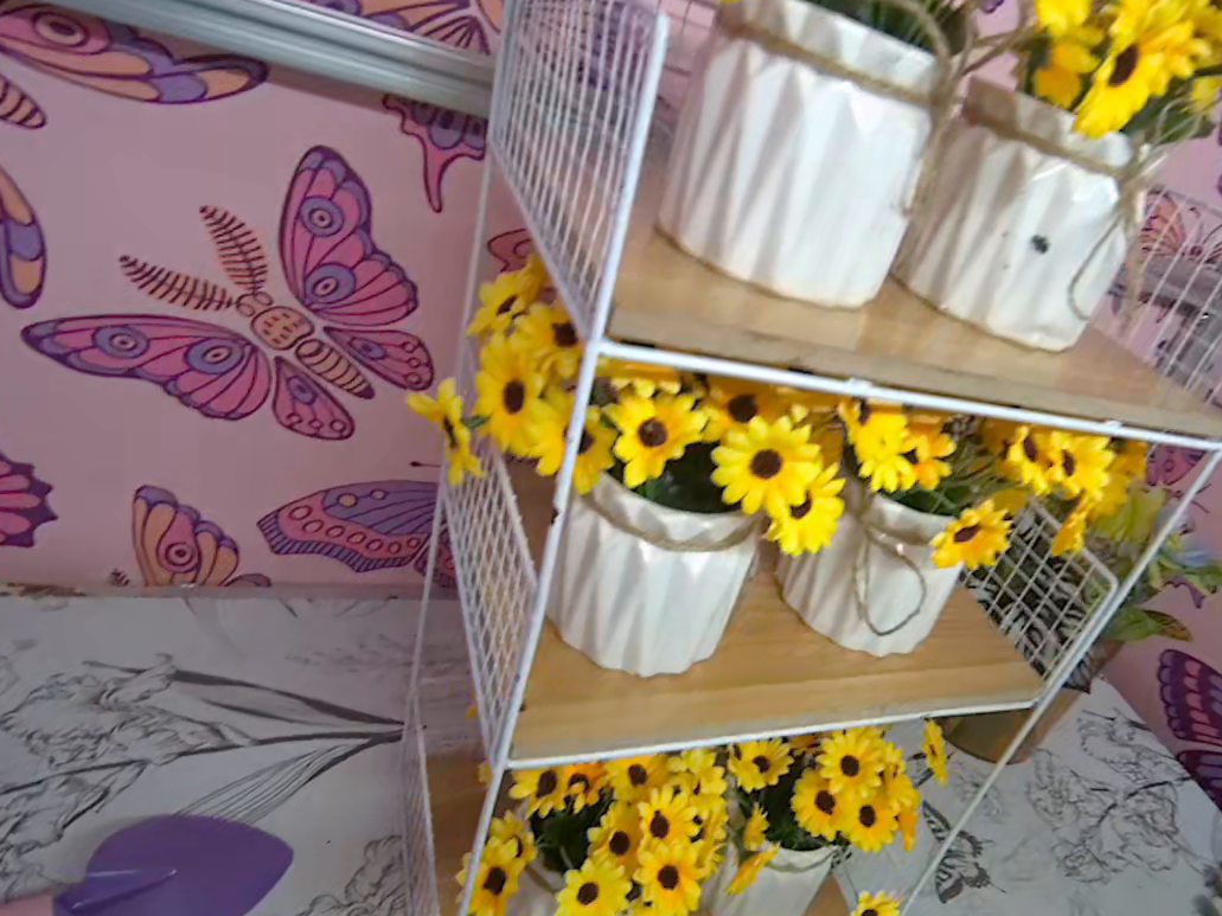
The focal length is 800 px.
Input: Which side of the sunflower pot at 804,129 would you tap to send it away from the middle of the picture, right or left?
1: right
2: left
Output: 2
Input: If the sunflower pot at 804,129 swapped spots with whatever lies at the centre of the frame, would the centre item head left or right?
1: left
2: right
Output: 2
